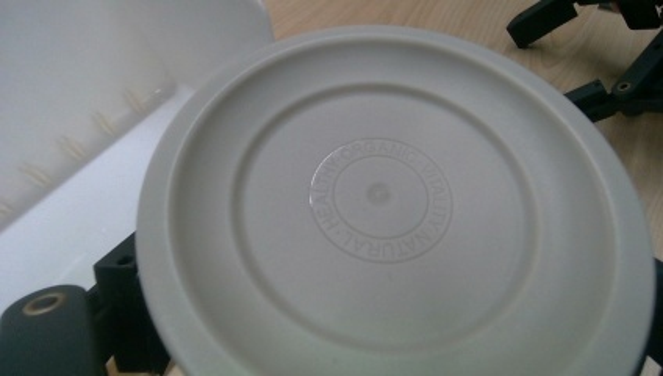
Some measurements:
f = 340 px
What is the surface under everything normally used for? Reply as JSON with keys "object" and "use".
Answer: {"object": "wood-grain tabletop", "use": "holding things up to work on or with"}
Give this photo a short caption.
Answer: Pale plastic disc with embossed lettering, near black mechanical parts
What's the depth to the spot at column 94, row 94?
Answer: Approximately 217 millimeters.
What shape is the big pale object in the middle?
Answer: It is round, with a raised rim and a ring inside it.
